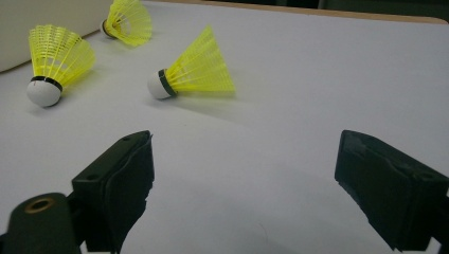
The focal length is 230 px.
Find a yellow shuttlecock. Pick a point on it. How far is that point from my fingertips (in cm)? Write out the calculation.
Where the fingertips would meet: at (242, 140), depth ≈ 11.2 cm
Yellow shuttlecock: at (197, 73), depth ≈ 20.9 cm
Ahead = object depth - fingertip depth = 20.9 - 11.2 = 9.7 cm
Right of the fingertips ≈ -3.3 cm
Down from the fingertips ≈ -5.5 cm
Distance = √(ahead² + right² + down²) = √(9.7² + (-3.3)² + (-5.5)²) = 11.6 cm
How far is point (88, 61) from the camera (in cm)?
26.6
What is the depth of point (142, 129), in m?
0.20
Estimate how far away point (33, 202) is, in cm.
5.9
